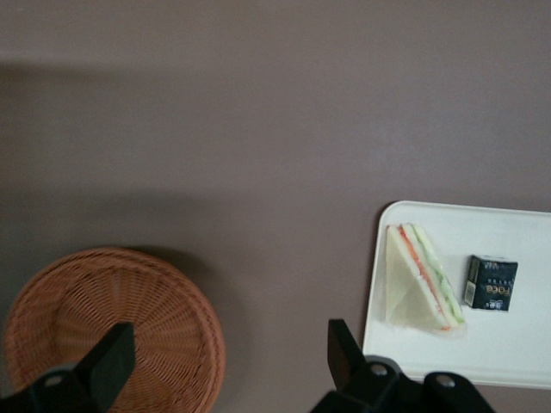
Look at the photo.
Q1. Estimate depth: the spot at (511, 70). I need it in cm. Number only.
A1. 44.7

Q2. Please determine how far apart the sandwich at (422, 280) and the basket at (164, 323) are. I need it in cm. Number only.
A2. 35.4

Q3. Let me know the depth of the sandwich at (422, 280). I need it in cm. Number only.
A3. 41.3

Q4. How far back from the lens is the basket at (164, 323)? I need it in cm. Number only.
A4. 47.3

Q5. Which object has the greater depth, the tray at (516, 232) or the spot at (120, 344)?
A5. tray at (516, 232)

Q6. Range to the spot at (435, 268)? I need it in cm. Number only.
A6. 43.0

